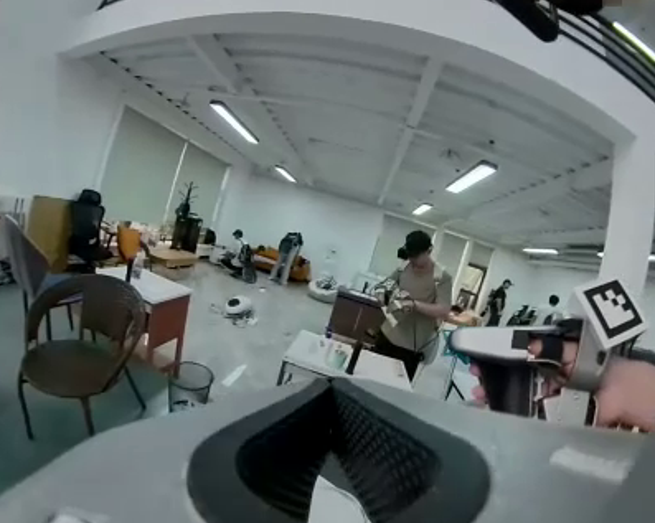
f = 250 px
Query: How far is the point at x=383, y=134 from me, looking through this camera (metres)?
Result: Approx. 2.94 metres
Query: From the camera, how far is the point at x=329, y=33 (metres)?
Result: Approx. 1.23 metres
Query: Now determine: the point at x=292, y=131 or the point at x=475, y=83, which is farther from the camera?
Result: The point at x=292, y=131
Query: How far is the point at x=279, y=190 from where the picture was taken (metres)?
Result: Approx. 5.26 metres
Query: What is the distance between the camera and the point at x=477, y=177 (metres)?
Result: Approx. 2.46 metres
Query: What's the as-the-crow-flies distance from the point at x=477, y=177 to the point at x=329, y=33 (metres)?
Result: Approx. 2.14 metres
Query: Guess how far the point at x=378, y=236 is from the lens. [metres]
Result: Approx. 4.99 metres
